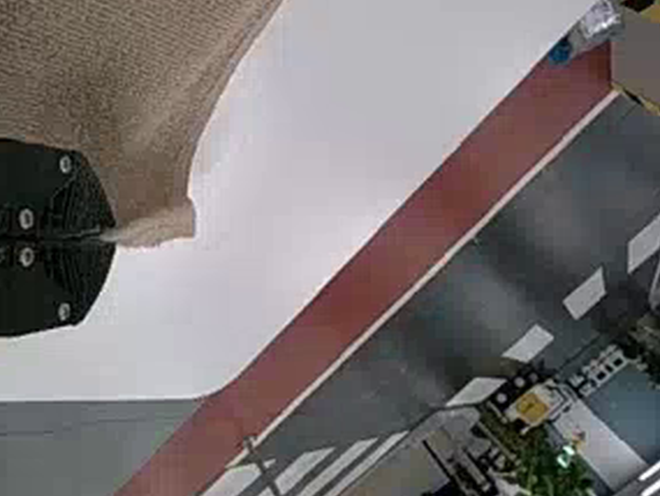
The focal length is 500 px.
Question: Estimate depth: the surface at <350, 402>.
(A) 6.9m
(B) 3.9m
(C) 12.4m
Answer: B

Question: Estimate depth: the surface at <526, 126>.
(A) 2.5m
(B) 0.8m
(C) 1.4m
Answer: A

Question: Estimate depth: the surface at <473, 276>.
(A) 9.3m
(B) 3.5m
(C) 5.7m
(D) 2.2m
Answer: B

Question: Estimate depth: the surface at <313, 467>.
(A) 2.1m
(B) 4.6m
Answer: B

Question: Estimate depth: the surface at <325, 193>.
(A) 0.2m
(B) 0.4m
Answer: B

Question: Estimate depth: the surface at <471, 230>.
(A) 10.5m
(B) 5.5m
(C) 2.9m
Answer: C

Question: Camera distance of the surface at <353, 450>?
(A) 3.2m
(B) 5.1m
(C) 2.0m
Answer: B

